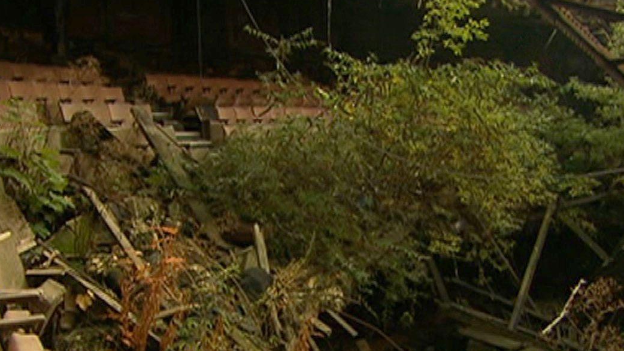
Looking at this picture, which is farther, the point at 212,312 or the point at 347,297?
the point at 347,297

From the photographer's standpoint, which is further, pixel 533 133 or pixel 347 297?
pixel 533 133

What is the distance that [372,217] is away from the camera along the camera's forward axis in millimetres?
6002

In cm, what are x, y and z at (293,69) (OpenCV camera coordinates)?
(-46, -242, 1396)

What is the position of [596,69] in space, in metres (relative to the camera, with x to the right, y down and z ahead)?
(4.95, -1.82, 10.99)

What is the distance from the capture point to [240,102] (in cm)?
981

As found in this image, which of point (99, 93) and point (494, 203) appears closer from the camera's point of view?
point (494, 203)

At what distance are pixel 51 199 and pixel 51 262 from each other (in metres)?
0.82

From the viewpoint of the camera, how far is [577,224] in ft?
25.8

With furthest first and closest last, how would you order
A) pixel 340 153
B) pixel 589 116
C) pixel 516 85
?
1. pixel 589 116
2. pixel 516 85
3. pixel 340 153

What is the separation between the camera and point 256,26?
13528 millimetres

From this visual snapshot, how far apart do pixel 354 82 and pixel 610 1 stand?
9049 millimetres

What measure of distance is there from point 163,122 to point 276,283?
470 centimetres

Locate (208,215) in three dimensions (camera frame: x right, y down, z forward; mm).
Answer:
(-997, 386, 5574)

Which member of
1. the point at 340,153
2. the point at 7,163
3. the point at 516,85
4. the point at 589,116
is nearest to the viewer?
the point at 7,163

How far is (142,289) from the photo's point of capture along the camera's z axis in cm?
391

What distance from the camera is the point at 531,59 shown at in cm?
1418

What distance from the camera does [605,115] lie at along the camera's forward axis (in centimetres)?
836

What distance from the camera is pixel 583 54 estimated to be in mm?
12315

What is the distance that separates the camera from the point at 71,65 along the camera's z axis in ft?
32.9

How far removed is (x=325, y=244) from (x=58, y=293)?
2.62m

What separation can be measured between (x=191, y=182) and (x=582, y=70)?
29.7ft

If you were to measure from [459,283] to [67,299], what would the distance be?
187 inches
